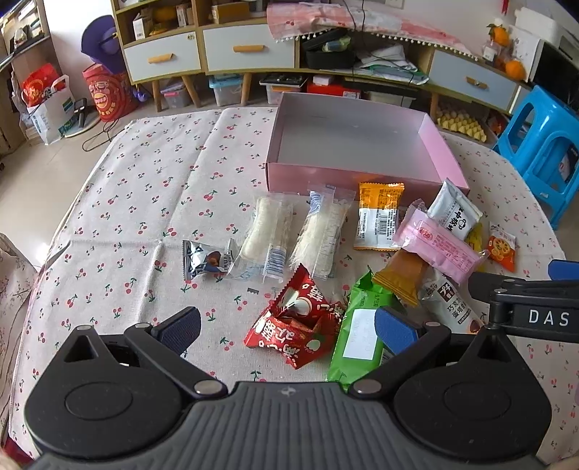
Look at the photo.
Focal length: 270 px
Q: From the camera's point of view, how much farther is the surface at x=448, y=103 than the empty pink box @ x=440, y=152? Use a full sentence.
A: From the viewpoint, the surface at x=448, y=103 is farther than the empty pink box @ x=440, y=152 by approximately 0.718 meters.
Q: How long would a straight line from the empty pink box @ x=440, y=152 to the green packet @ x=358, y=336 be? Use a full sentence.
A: The vector from the empty pink box @ x=440, y=152 to the green packet @ x=358, y=336 has a length of 0.316 meters.
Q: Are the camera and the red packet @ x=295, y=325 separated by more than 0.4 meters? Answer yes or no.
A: No
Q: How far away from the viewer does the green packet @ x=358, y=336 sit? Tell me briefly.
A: The camera depth at the green packet @ x=358, y=336 is 0.175 meters.
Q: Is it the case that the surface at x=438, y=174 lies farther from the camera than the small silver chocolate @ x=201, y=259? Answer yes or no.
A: Yes
